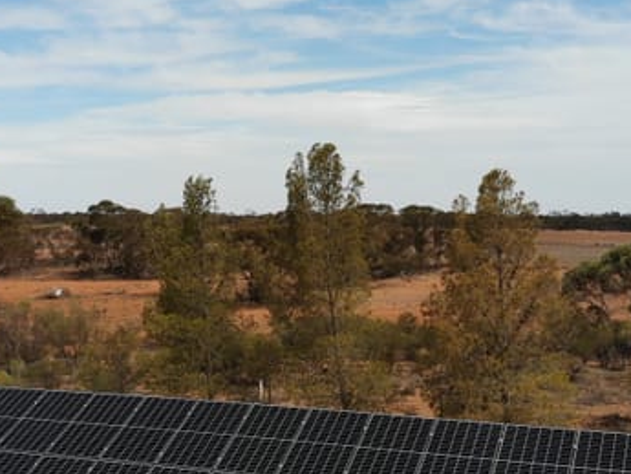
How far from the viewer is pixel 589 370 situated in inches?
1195

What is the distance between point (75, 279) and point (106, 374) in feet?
131

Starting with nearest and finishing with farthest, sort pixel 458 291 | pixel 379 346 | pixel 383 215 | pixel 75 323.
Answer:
pixel 458 291
pixel 379 346
pixel 75 323
pixel 383 215

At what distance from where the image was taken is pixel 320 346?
18369 mm

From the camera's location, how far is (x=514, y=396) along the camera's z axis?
16824mm

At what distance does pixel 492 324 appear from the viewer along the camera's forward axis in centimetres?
1698

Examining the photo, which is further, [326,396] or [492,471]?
[326,396]

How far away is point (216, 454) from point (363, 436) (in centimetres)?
181

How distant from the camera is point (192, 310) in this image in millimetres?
19701

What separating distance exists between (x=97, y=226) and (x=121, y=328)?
39.5 metres

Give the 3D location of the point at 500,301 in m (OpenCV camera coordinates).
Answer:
(3.11, 1.08, 16.93)

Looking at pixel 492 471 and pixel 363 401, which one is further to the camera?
pixel 363 401

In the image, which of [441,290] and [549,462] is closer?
[549,462]

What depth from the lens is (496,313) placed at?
17.0m

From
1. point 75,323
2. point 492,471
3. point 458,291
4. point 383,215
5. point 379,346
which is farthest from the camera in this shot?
point 383,215

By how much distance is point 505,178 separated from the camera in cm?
1689

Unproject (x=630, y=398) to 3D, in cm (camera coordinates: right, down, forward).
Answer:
(798, 410, 2583)

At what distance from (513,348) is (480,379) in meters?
0.77

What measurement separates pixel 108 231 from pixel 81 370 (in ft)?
131

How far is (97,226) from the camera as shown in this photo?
204 feet

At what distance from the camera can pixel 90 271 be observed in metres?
62.7

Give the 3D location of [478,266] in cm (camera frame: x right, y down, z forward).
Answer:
(278, 50, 1719)

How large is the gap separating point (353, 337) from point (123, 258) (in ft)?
145
